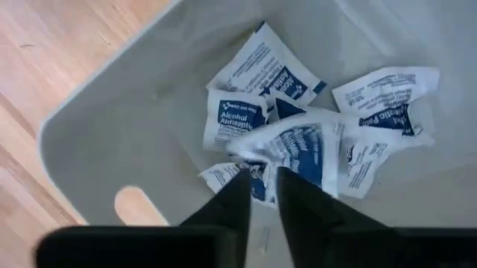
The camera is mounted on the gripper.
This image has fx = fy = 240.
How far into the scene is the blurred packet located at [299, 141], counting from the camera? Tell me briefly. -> About 0.129 m.
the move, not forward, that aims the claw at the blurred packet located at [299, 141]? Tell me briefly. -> About 0.021 m right and 0.007 m up.
